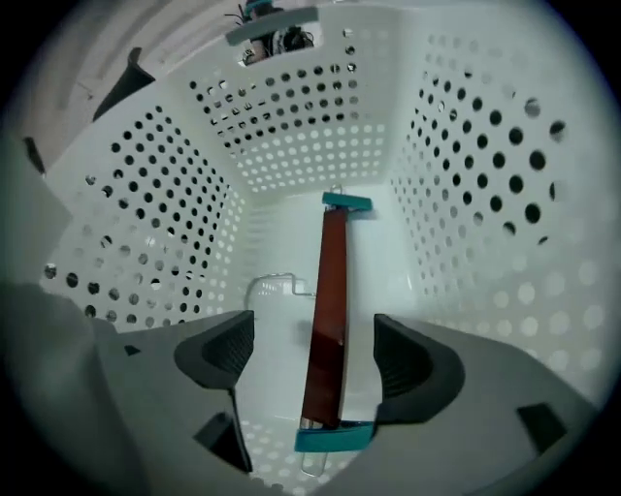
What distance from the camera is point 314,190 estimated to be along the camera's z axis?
0.227m

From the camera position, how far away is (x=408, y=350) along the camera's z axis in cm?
4.6

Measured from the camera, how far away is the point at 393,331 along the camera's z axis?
57 millimetres

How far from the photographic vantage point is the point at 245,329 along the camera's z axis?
0.226 ft

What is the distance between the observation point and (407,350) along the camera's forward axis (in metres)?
0.047

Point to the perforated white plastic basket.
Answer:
(292, 125)

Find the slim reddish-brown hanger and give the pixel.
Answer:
(328, 290)

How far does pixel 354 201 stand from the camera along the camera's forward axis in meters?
0.179

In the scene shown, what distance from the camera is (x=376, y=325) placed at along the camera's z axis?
0.236 feet
